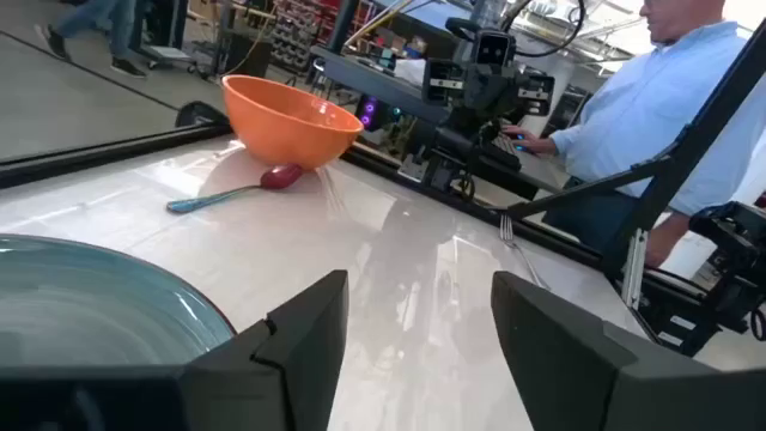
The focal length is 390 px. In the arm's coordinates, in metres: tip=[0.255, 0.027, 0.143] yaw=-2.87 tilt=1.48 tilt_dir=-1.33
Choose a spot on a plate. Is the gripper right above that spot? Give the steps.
Plate: at (97, 287)
Spot straight below the gripper: below the picture
Error right in the picture ≈ -0.153 m
Error up in the picture ≈ 0.108 m
Picture right, in the arm's axes = (cos(yaw), sin(yaw)) = (cos(-2.87), sin(-2.87)) = (-0.963, -0.268)
Picture up, in the arm's axes = (-sin(yaw), cos(yaw)) = (0.268, -0.963)
Move = error right × picture right + error up × picture up = -0.153 × (-0.963, -0.268) + 0.108 × (0.268, -0.963) = (0.176, -0.063) m
New position = tip + move = (0.255, 0.027) + (0.176, -0.063) = (0.431, -0.036) m
Length of the move = √(0.176² + (-0.063)²) = 0.187 m
Lined up (within 0.02 m)? 0.187 ≥ 0.02, so no
